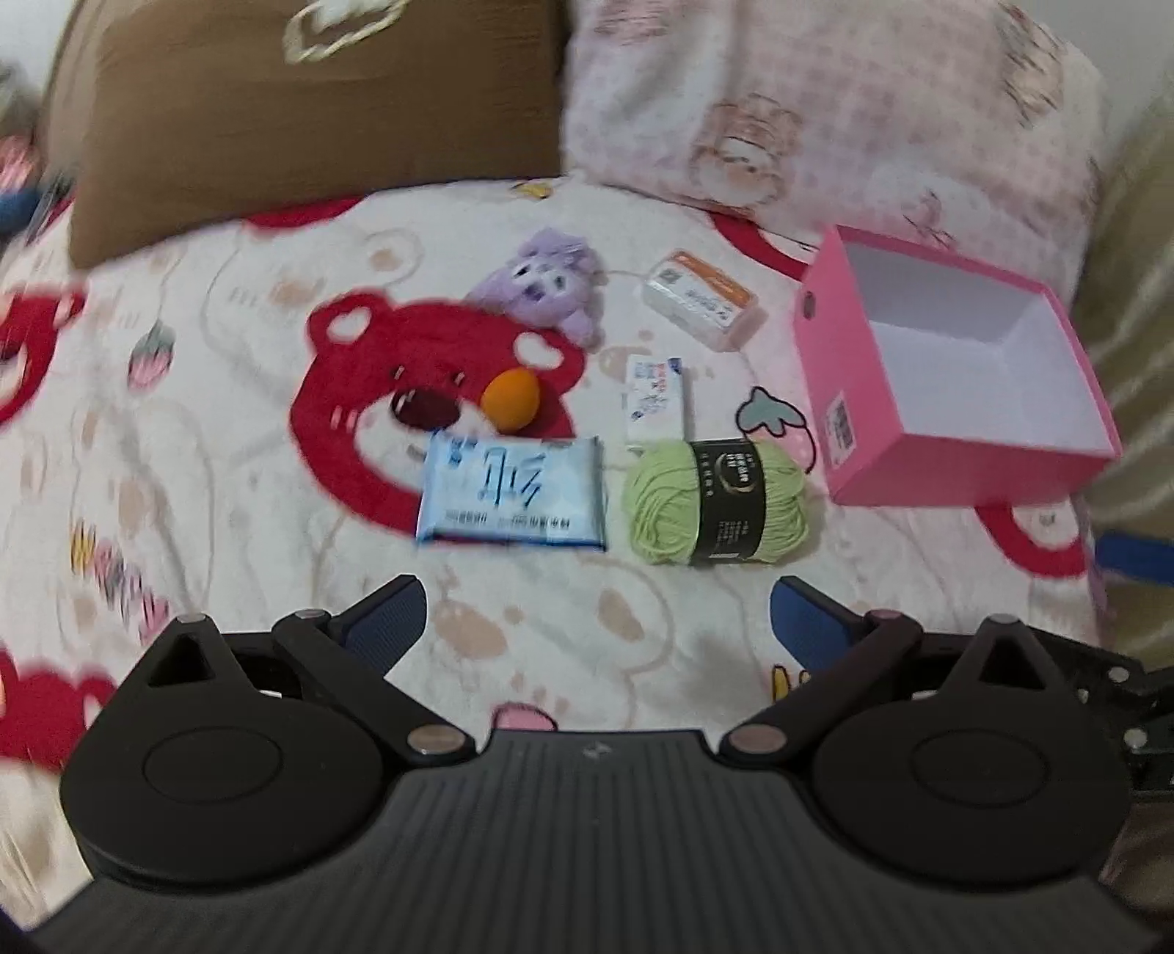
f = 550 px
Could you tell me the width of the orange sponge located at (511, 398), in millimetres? Approximately 45 millimetres.
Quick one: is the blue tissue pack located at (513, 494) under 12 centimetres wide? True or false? True.
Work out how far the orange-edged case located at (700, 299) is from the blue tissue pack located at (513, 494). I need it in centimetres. Approximately 23 centimetres.
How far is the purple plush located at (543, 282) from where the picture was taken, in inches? Approximately 17 inches.
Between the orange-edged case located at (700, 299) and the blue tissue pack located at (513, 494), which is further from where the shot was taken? The orange-edged case.
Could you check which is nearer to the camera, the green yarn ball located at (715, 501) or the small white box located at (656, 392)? The green yarn ball.
